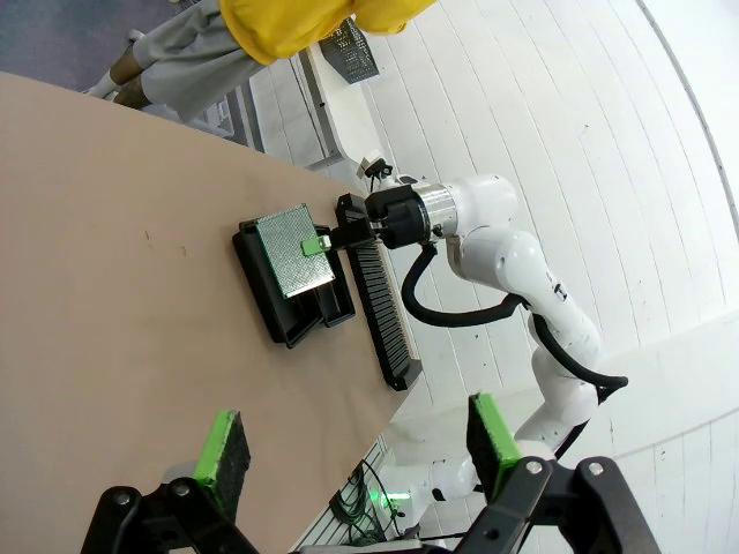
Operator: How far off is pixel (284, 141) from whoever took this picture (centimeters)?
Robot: 243.1 cm.
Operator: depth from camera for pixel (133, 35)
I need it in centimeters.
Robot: Roughly 155.4 cm.
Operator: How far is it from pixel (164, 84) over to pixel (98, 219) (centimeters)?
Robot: Around 105.6 cm.
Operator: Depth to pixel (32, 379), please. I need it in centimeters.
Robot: Close to 24.7 cm.
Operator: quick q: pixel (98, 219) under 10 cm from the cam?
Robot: Nope
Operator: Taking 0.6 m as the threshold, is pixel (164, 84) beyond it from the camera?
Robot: Yep
